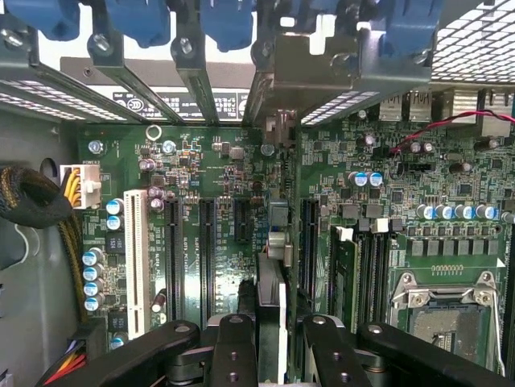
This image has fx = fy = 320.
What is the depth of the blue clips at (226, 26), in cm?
7.5
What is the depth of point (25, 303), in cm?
14.8
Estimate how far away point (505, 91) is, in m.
0.167
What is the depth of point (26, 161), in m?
0.148
